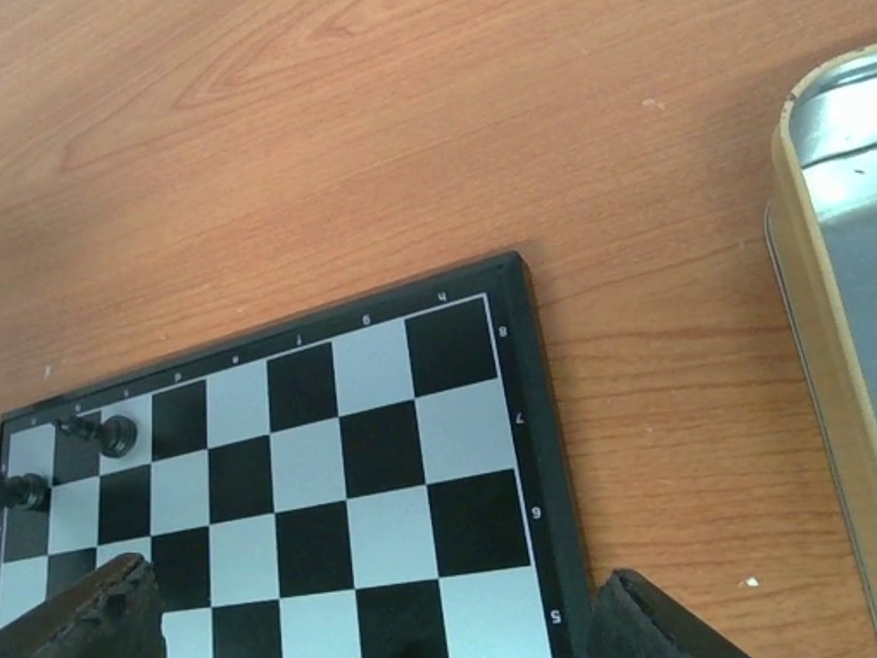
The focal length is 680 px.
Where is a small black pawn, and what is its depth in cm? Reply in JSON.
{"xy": [118, 434], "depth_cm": 29.8}
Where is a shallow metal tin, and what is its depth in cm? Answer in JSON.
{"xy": [846, 211], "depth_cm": 21.3}
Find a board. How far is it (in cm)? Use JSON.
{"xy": [340, 491], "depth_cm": 25.0}
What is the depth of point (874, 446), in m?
0.146
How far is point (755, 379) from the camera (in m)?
0.213
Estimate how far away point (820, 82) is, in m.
0.176
